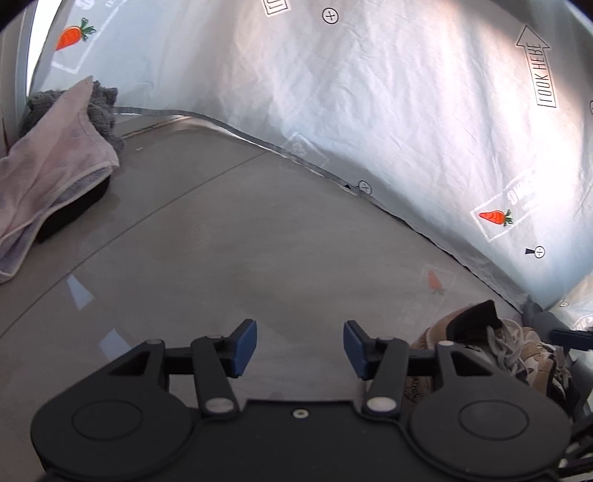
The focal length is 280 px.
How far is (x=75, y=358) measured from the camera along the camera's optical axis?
141 mm

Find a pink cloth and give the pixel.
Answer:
(52,163)

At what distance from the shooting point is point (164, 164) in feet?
1.061

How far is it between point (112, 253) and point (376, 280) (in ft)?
0.931

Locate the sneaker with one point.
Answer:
(482, 345)

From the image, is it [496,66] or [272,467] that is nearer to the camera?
[272,467]

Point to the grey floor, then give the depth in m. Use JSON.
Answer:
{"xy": [230, 237], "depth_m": 0.280}

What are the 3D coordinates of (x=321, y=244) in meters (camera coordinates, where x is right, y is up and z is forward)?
(0.023, 0.017, 0.329)

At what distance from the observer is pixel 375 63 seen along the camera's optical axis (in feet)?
1.155

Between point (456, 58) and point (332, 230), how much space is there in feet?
1.143

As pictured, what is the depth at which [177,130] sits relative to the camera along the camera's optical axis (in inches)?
15.42

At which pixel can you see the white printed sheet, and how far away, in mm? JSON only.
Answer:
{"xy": [389, 93], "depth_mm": 376}

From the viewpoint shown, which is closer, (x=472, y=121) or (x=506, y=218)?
(x=472, y=121)

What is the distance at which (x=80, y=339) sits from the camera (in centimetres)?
15.2

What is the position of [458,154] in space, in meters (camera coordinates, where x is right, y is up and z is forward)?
(0.264, 0.176, 0.396)

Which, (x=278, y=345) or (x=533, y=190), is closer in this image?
(x=278, y=345)

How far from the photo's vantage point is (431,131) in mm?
392

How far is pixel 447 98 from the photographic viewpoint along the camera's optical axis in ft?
1.148

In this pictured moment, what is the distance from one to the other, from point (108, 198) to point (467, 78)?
0.528 m

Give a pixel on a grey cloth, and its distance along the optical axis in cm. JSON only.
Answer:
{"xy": [100, 108], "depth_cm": 24.7}

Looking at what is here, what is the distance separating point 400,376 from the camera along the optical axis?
72 millimetres

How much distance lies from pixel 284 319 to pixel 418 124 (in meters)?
0.375
